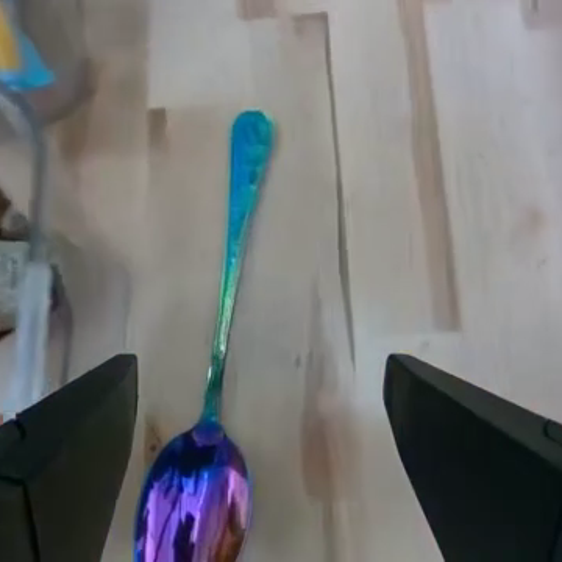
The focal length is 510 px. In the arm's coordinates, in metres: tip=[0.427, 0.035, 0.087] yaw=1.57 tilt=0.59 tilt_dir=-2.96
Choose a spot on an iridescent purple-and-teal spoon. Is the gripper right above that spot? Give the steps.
Iridescent purple-and-teal spoon: at (219, 359)
Going straight down, the gripper lands at: (275, 388)
Error right in the picture: about -0.023 m
Error up in the picture: about 0.011 m
Picture right, in the arm's axes = (cos(yaw), sin(yaw)) = (cos(1.57), sin(1.57)) = (0.001, 1.000)
Picture up, in the arm's axes = (-sin(yaw), cos(yaw)) = (-1.000, 0.001)
Move = error right * picture right + error up * picture up = -0.023 * (0.001, 1.000) + 0.011 * (-1.000, 0.001) = (-0.011, -0.023) m
New position = tip + move = (0.427, 0.035) + (-0.011, -0.023) = (0.416, 0.012) m
Length of the move = sqrt((-0.011)^2 + (-0.023)^2) = 0.025 m
Lined up (within 0.02 m)? 0.025 >= 0.02, so no
